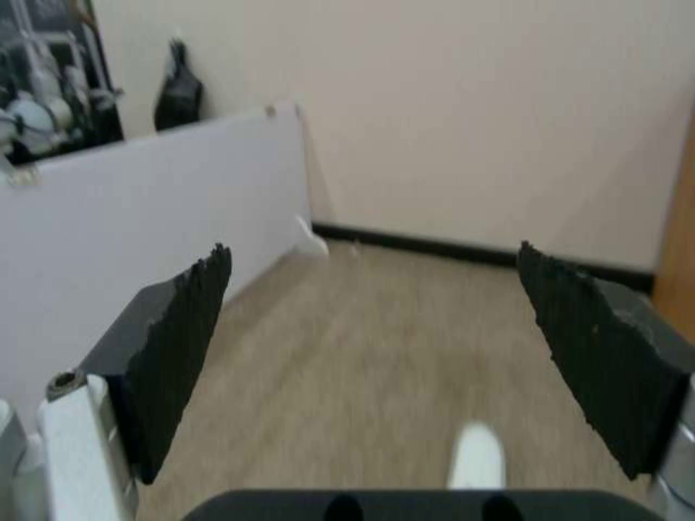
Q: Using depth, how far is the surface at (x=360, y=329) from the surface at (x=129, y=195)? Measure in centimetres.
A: 60.8
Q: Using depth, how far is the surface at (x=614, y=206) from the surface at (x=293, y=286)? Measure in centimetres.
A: 94.2
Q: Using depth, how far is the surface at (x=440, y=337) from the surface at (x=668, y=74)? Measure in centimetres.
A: 70.3
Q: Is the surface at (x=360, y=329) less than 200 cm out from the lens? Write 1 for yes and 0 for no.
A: 1
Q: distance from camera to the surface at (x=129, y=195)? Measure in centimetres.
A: 79.4
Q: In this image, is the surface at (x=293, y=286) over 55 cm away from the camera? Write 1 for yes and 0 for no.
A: 1
